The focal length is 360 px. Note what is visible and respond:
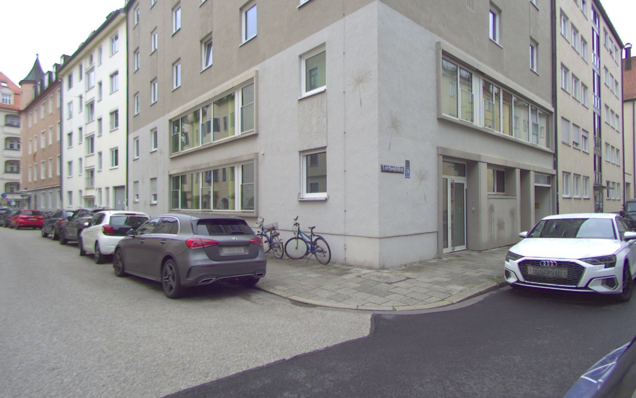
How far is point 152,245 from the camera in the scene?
6.45 meters

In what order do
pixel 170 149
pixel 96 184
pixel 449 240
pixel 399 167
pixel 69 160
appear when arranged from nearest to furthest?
pixel 399 167 < pixel 449 240 < pixel 170 149 < pixel 96 184 < pixel 69 160

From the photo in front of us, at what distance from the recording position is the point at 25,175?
151 ft

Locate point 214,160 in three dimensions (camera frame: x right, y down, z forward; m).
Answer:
(-4.15, -1.48, 14.20)

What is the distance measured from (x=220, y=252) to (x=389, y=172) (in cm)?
455

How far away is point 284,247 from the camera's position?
403 inches

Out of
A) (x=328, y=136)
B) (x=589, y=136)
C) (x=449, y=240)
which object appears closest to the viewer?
(x=328, y=136)

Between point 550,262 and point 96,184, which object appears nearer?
point 550,262

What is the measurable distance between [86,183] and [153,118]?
49.5ft

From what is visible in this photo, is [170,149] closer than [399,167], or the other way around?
[399,167]

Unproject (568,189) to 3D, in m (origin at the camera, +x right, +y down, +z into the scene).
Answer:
(13.31, -0.46, 19.60)

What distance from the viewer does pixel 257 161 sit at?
1209 cm

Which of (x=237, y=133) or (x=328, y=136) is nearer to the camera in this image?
(x=328, y=136)

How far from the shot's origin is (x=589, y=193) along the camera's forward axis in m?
23.2

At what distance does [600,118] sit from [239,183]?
88.2 ft

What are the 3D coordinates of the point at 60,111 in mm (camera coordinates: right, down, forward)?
(-26134, -8518, 35306)

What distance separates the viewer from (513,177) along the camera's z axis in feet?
46.6

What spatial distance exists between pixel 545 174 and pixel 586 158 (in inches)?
328

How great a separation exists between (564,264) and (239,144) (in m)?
10.3

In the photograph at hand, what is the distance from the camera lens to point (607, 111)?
26504 millimetres

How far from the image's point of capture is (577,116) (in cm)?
2057

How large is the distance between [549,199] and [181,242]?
18023 millimetres

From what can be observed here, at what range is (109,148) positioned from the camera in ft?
86.6
